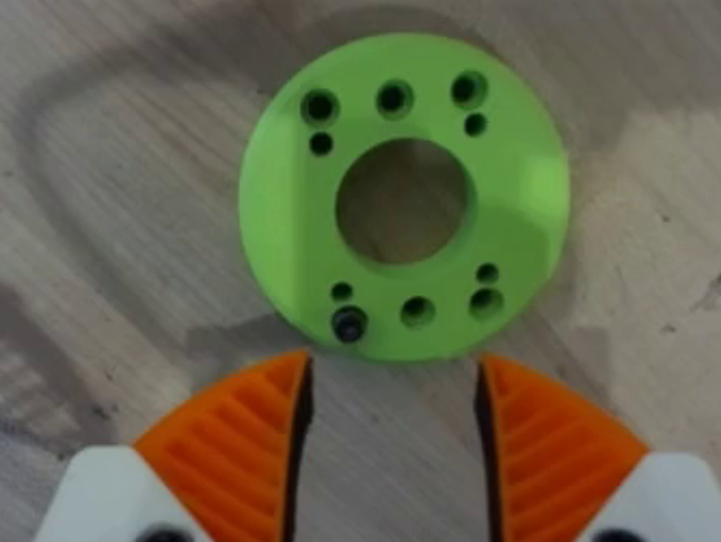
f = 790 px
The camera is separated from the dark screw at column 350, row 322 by 9 inches.
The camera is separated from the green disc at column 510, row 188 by 8 inches.
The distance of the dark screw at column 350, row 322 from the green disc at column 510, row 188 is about 2 inches.
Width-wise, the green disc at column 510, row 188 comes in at 3 inches.
